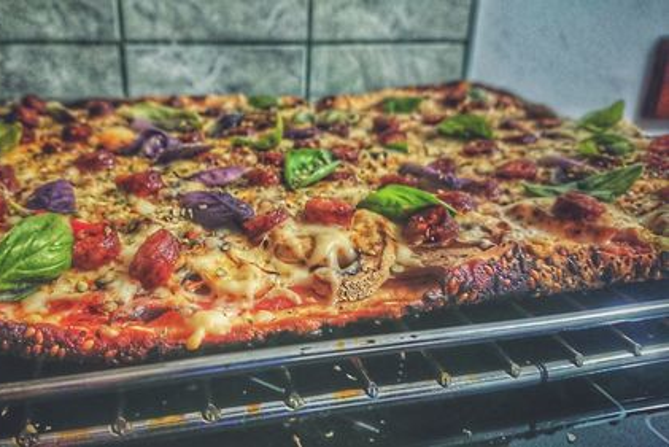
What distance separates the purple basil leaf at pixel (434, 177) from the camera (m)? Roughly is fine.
The camera sees the purple basil leaf at pixel (434, 177) at a depth of 0.50 metres.
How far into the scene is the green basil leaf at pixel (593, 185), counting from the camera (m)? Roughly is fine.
The estimated depth of the green basil leaf at pixel (593, 185) from the camera is 0.49 metres.
